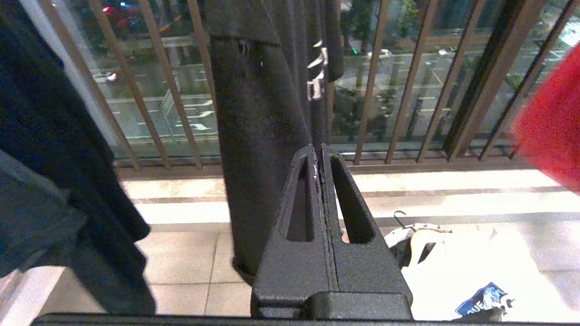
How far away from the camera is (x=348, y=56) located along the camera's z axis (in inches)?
37.46

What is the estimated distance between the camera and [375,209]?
1293mm
